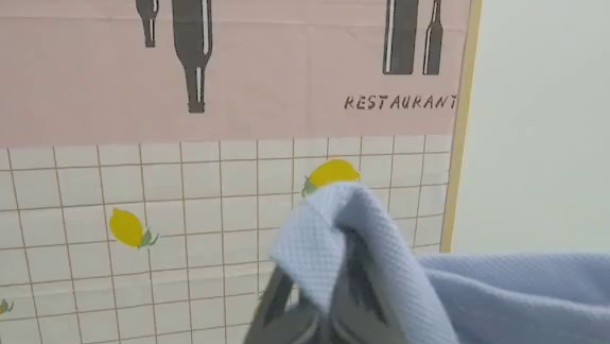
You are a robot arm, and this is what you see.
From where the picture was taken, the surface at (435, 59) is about 29.1 inches away.
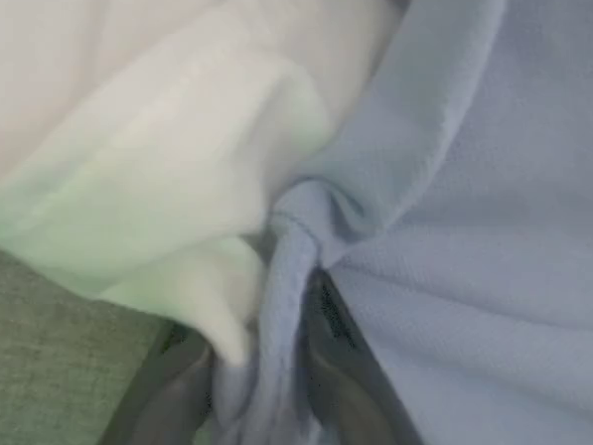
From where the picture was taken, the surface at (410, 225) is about 4.1 inches away.
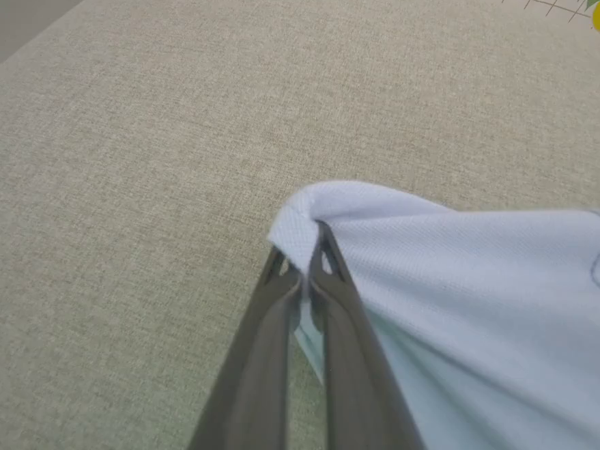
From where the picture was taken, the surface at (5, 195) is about 6.4 inches away.
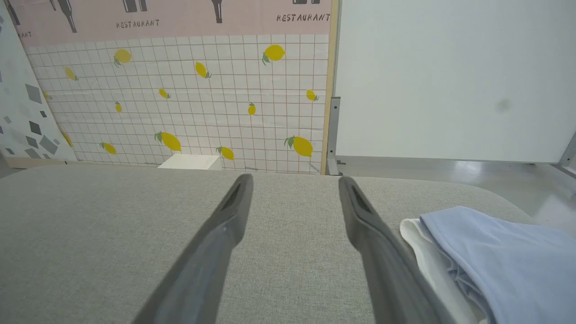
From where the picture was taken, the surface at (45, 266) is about 9.6 inches away.
